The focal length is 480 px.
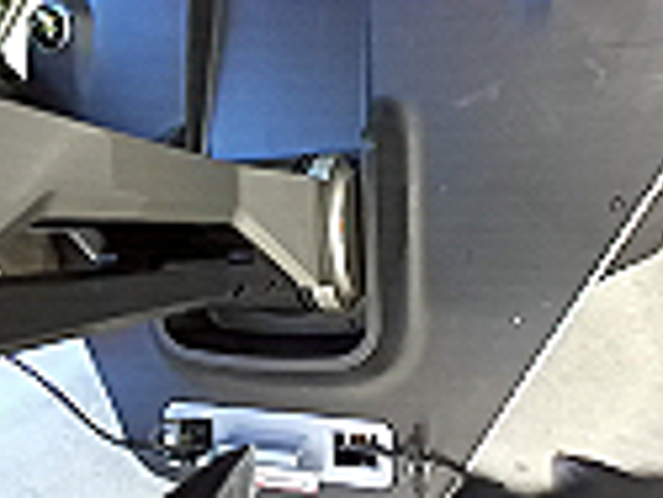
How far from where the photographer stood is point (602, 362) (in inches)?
24.05

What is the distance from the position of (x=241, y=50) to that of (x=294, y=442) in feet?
1.264

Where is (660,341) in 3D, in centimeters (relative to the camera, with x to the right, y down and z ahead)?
(40.9, 11.6, 59.0)

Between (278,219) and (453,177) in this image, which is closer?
(278,219)

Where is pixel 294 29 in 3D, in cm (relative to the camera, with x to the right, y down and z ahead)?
(-3.7, -21.8, 47.3)

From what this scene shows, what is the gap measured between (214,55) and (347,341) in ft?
1.062

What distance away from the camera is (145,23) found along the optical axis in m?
0.496

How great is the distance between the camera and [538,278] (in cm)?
34.9

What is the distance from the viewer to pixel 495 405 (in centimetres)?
35.8

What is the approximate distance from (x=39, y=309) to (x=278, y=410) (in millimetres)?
295

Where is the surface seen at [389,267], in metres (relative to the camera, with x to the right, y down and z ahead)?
(0.046, 0.015, 0.377)

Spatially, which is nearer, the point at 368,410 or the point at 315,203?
the point at 315,203

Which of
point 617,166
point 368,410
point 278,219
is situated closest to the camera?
point 278,219

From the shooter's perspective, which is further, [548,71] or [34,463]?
[34,463]

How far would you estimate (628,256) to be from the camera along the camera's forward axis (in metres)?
0.355

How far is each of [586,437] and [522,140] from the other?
0.457 meters

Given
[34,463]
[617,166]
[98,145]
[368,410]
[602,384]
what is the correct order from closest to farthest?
1. [98,145]
2. [617,166]
3. [368,410]
4. [602,384]
5. [34,463]

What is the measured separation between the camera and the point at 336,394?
402mm

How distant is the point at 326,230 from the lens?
0.336m

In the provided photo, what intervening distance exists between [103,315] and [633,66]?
1.205ft

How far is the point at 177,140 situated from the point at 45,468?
806 mm

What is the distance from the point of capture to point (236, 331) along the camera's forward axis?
46.4 cm

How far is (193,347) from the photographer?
0.445 m
